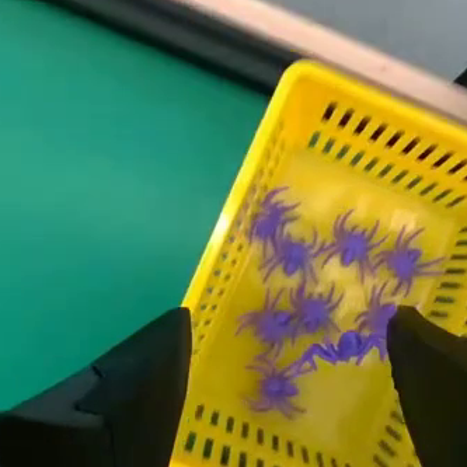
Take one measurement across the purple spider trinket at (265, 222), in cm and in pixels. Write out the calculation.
Physical size: about 2.3 cm
Edges: (250, 240), (284, 203)
Size in the image = sqrt((284 - 250)^2 + (240 - 203)^2) = 50 px
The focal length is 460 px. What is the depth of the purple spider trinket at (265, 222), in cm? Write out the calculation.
Depth = focal length * physical size / size in the image = 460 * 2.3 / 50 = 21.2 cm
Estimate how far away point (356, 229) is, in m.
0.209
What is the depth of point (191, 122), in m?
0.230
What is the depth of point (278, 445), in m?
0.194
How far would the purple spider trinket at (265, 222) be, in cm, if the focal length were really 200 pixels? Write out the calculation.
Depth = focal length * physical size / size in the image = 200 * 2.3 / 50 = 9.2 cm
